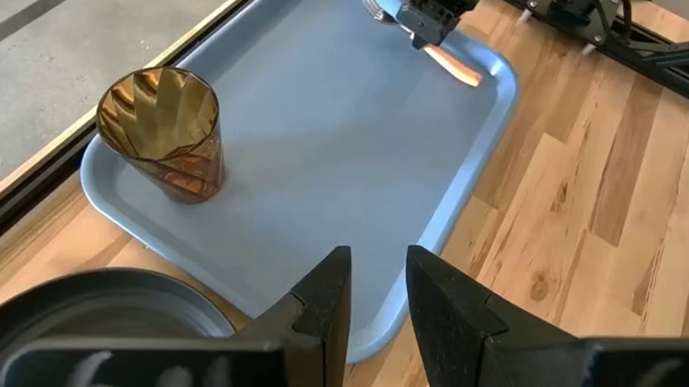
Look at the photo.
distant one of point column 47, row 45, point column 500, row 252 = point column 47, row 45
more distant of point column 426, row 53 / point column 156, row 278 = point column 426, row 53
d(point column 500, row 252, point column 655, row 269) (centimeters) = 19.5
